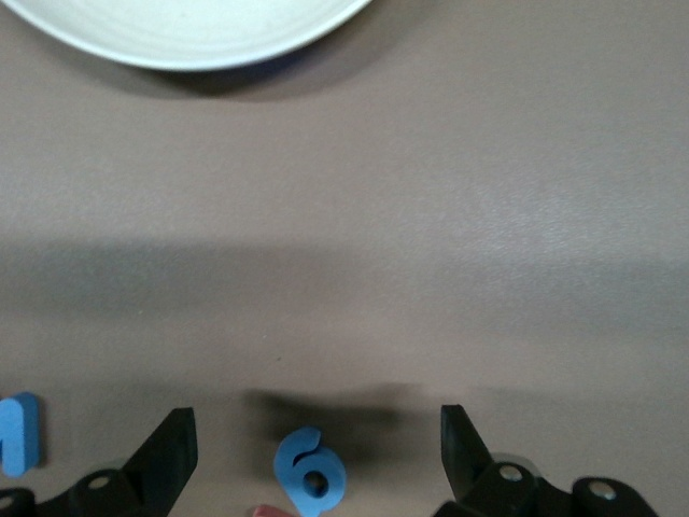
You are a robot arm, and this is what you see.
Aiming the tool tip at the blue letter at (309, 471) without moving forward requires 0.2 inches to the left and 1.0 inches down.
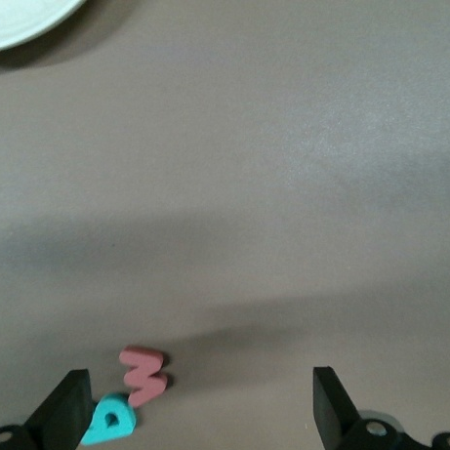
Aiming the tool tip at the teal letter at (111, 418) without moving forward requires 2.4 inches to the left and 2.4 inches down.
